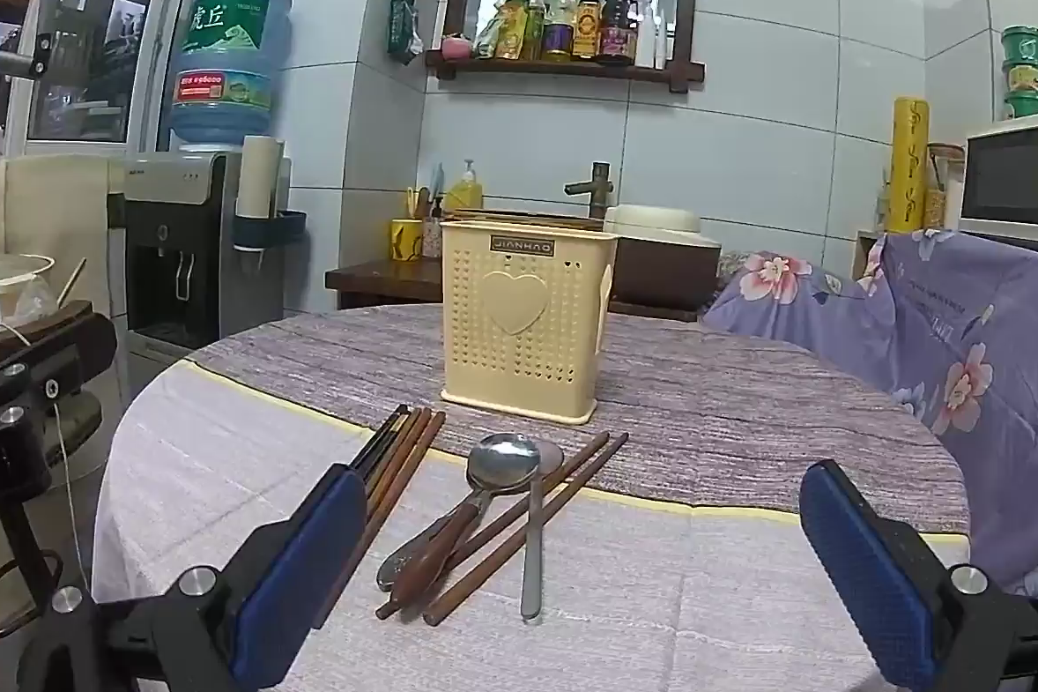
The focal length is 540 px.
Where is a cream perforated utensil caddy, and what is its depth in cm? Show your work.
Location: (524, 289)
Endpoints: (444, 311), (603, 330)
Apparent size = √((603 − 444)² + (330 − 311)²) = 160 px
Real size ≈ 13.5 cm
Depth = focal length × real size ÷ apparent size = 540 × 13.5 ÷ 160 = 45.6 cm
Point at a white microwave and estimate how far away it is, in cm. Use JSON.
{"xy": [1028, 166], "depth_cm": 72.8}
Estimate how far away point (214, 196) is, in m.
0.878
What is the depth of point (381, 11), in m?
1.111
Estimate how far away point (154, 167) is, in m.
0.859
